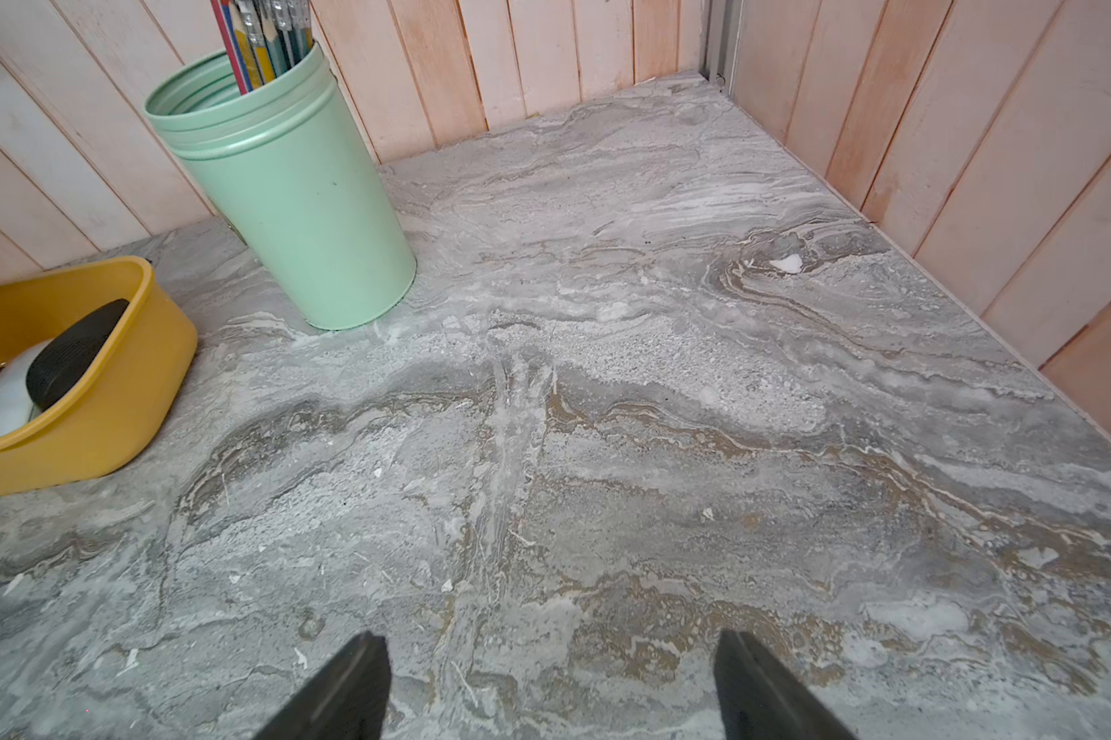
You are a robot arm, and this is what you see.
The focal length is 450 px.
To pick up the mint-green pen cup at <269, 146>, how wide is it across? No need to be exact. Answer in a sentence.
Measured across, the mint-green pen cup at <269, 146> comes to 0.10 m.
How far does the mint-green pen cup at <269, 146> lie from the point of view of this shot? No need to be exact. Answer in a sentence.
Measured from the camera, the mint-green pen cup at <269, 146> is 0.27 m away.
